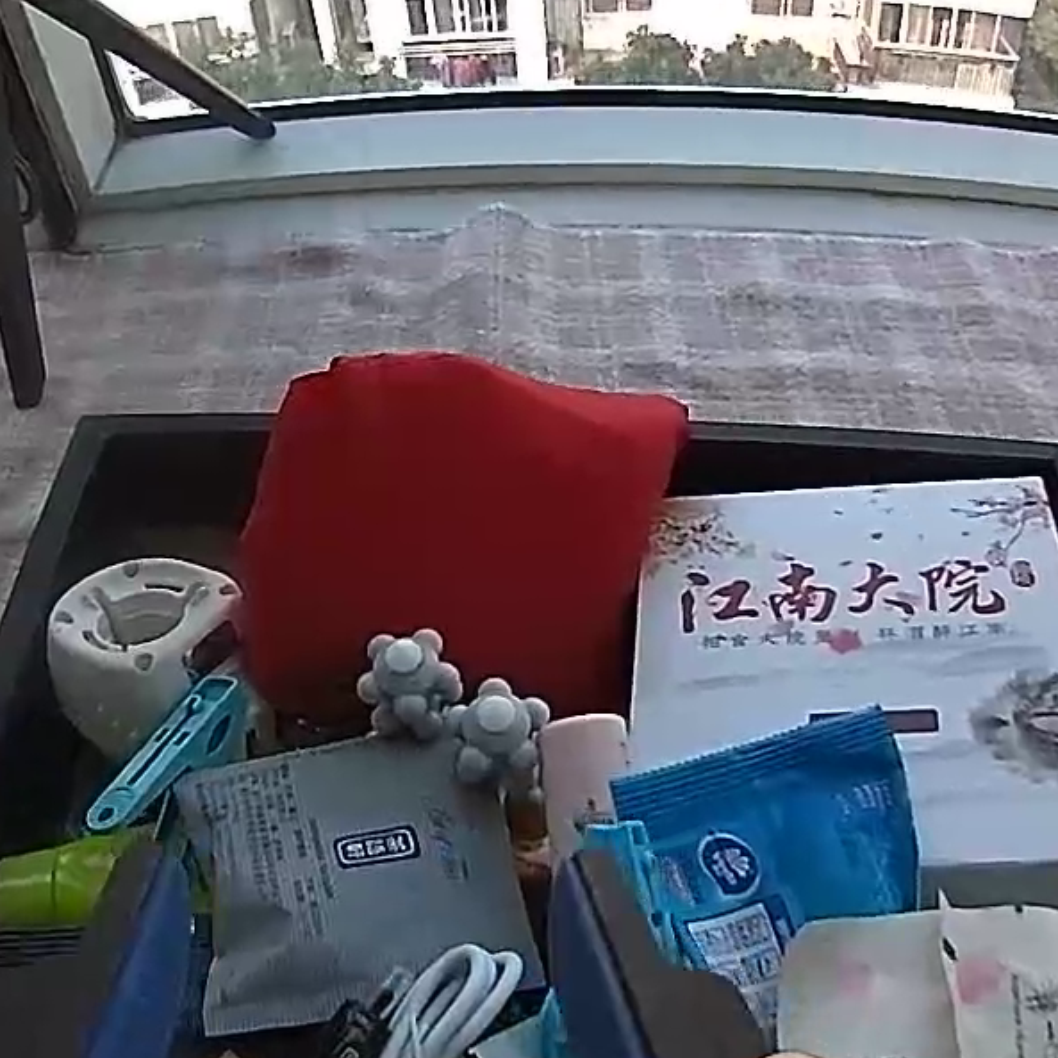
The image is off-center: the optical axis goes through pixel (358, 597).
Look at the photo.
[request] Write the position of the red pouch relative to the camera as x, y, z, in millimetres, using the axes x forward, y right, z up.
[reply] (276, 18, 16)
